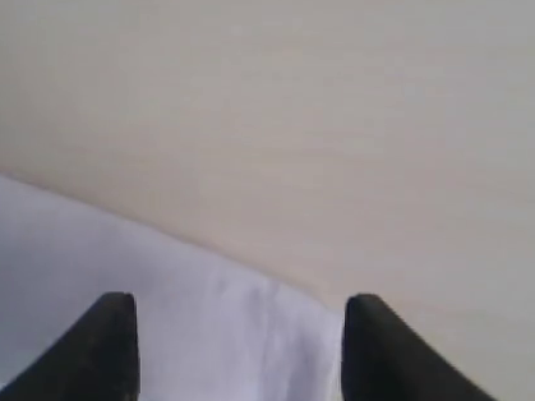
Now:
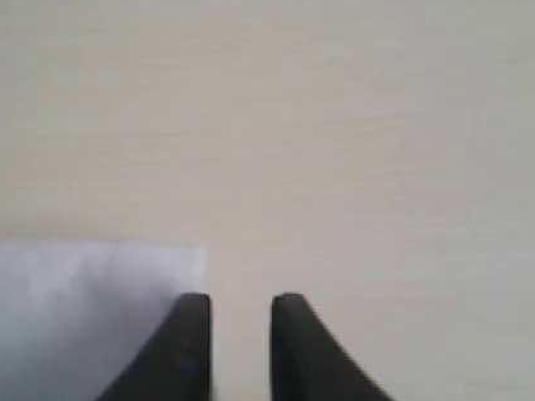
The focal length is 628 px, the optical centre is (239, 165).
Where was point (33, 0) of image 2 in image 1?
out of view
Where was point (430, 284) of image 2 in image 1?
out of view
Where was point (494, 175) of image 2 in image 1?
out of view
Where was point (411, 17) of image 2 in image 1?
out of view
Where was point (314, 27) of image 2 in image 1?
out of view
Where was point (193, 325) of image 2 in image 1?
on the gripper
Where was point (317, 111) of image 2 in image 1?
out of view
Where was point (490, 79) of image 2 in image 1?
out of view
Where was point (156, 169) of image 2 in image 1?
out of view
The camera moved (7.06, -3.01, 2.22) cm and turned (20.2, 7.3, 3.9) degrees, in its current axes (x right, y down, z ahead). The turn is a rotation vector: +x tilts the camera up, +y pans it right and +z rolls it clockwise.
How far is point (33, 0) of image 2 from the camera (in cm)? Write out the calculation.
In image 1: out of view, so can't triangulate
Depth ≈ 22.7 cm
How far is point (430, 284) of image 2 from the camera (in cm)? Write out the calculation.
In image 1: out of view, so can't triangulate
Depth ≈ 17.1 cm
